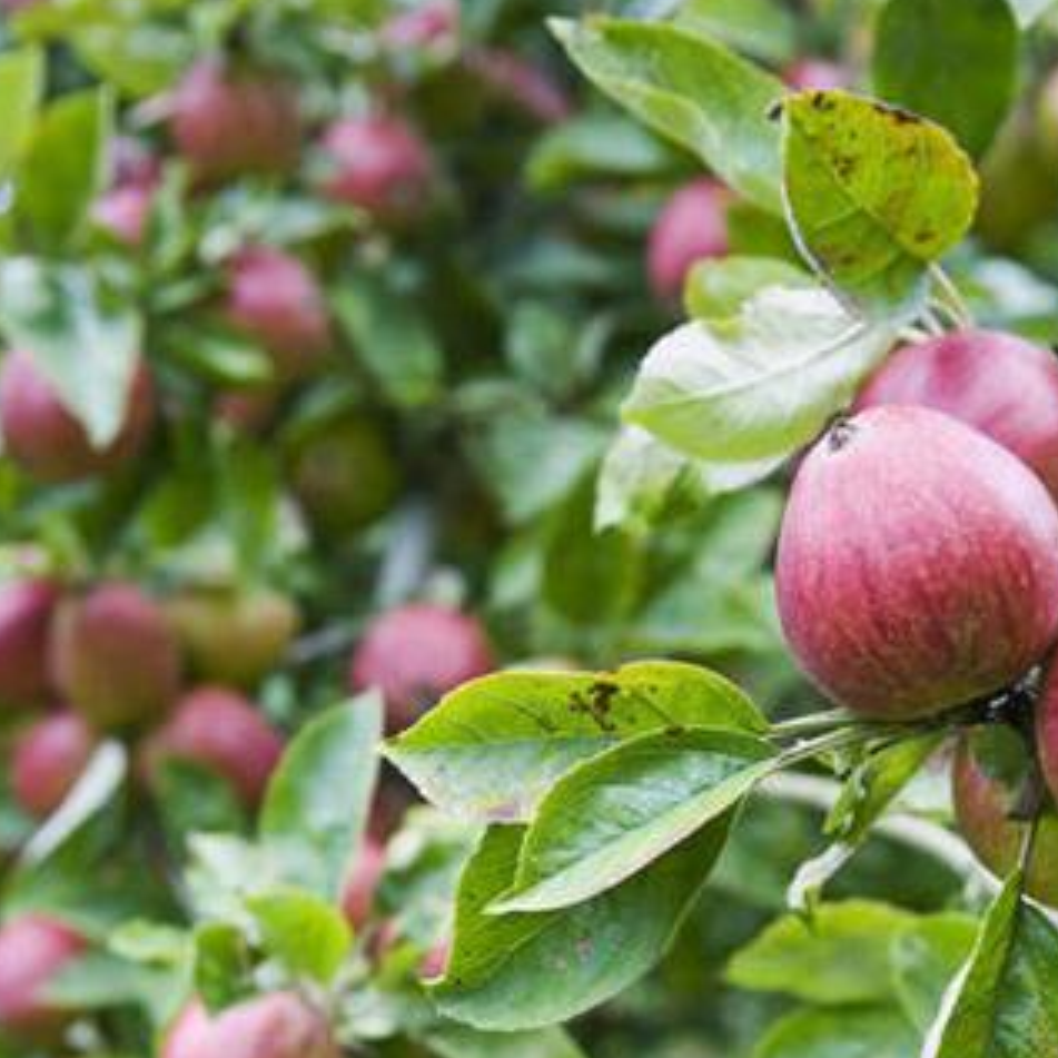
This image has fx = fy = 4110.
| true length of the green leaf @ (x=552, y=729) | 2.9 inches |
